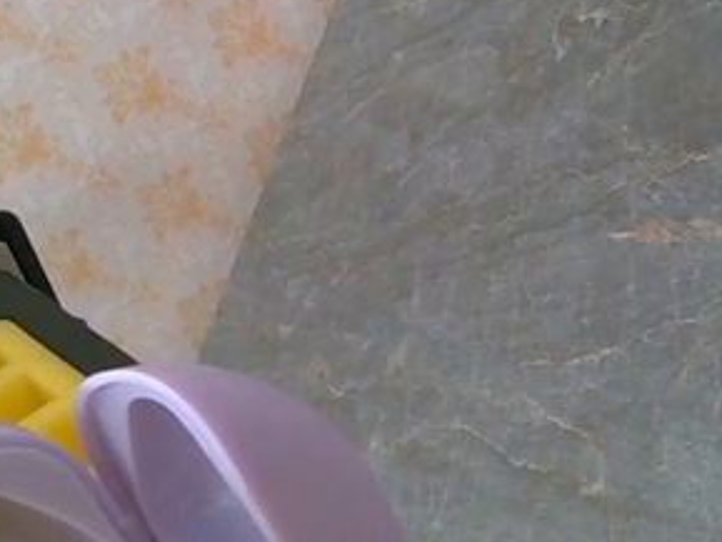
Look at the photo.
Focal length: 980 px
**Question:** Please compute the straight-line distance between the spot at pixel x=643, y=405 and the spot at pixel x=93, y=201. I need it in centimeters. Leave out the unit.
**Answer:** 49.2

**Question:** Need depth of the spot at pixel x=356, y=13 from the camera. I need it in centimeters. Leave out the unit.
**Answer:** 67.1

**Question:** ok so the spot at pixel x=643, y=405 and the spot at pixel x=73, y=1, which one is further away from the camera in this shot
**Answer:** spot at pixel x=73, y=1

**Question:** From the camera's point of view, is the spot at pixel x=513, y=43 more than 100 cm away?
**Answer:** No.

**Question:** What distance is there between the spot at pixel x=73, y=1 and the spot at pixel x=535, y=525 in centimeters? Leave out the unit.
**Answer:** 50.7

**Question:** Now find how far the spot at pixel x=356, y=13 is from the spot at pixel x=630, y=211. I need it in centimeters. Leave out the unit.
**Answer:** 33.8

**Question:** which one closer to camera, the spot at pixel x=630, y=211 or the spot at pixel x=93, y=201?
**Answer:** spot at pixel x=630, y=211

